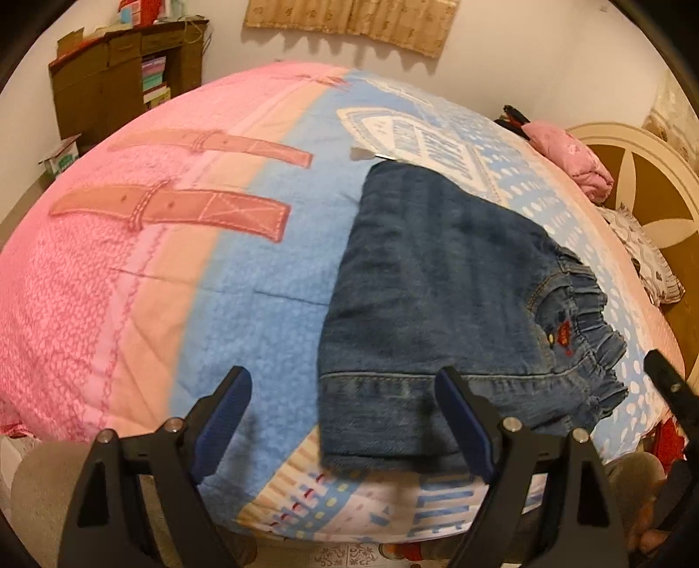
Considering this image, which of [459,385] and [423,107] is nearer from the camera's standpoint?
[459,385]

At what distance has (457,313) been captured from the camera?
152 mm

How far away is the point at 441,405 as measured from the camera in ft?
0.331

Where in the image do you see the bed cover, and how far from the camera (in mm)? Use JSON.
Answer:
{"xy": [174, 279], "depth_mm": 163}

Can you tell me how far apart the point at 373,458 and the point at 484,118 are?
1.651 m

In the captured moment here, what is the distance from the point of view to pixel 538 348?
0.156 meters

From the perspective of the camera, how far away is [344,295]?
0.163 metres

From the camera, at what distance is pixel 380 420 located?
0.403 ft

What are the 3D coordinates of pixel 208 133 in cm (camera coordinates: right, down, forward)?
(-16.8, -20.9, 26.0)

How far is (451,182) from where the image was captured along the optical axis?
7.85 inches

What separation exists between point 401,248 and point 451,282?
0.129ft

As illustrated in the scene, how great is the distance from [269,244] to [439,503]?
23.2 cm

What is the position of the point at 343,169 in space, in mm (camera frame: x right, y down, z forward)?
(3, -154, 294)

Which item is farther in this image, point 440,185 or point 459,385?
point 440,185

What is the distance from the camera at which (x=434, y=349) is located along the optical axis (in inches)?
5.33

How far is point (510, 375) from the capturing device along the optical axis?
0.136 meters

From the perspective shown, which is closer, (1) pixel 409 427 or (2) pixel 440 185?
(1) pixel 409 427

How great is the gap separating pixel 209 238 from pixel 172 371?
104 mm
